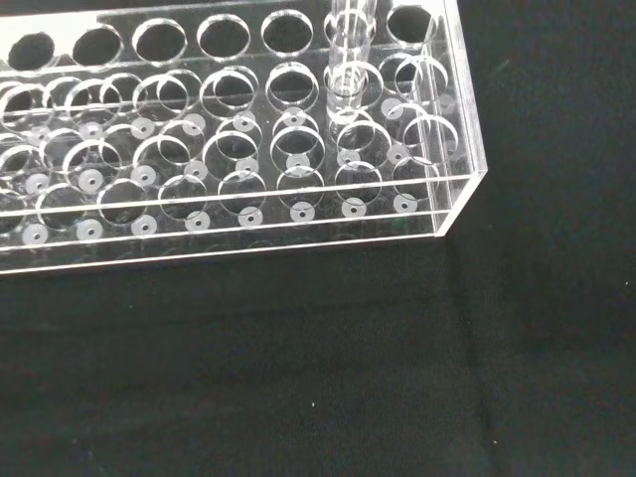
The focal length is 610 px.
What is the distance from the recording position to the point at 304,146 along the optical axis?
9.64 inches

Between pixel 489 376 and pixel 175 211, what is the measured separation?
0.155m

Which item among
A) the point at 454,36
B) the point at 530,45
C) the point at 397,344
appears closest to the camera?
the point at 454,36

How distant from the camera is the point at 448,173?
22.6cm

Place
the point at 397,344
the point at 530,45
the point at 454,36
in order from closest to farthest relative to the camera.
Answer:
the point at 454,36, the point at 397,344, the point at 530,45

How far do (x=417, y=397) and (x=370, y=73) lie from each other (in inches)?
5.34

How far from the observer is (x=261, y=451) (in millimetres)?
250

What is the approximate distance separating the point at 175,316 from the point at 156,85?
0.322 ft

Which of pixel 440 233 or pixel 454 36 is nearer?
pixel 454 36

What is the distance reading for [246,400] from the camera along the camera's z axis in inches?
10.09

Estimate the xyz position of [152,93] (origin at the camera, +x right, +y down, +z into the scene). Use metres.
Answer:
(-0.068, -0.059, 0.246)

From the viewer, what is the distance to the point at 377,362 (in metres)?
0.261

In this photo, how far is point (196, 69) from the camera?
23.4 centimetres

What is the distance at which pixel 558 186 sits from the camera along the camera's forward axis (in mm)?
287

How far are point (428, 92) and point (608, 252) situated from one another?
0.378ft

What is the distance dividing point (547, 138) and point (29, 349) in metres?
0.255

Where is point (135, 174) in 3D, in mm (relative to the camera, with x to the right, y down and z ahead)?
(-74, -26, 245)

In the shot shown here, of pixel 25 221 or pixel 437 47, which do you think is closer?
pixel 437 47

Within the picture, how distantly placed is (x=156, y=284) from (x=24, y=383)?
2.64 inches

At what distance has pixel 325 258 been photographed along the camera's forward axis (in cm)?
27.5

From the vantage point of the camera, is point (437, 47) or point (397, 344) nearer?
point (437, 47)

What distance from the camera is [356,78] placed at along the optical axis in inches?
9.20

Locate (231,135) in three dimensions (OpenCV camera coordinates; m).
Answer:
(-0.036, -0.041, 0.242)
